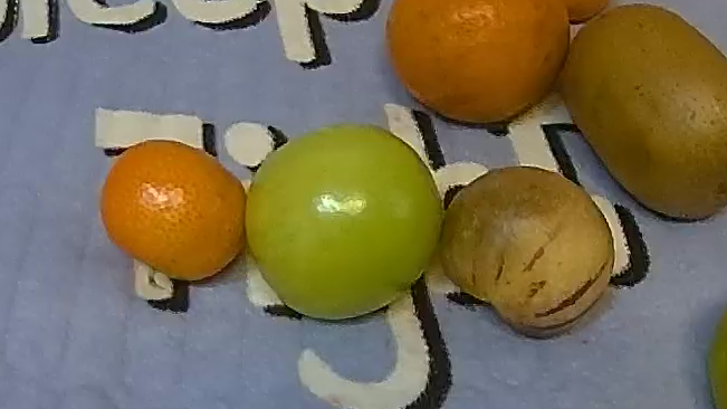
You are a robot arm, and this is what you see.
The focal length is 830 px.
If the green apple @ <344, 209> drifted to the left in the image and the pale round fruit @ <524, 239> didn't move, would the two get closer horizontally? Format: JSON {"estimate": "no"}
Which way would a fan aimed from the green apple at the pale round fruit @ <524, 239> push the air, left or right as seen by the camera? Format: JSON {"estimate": "right"}
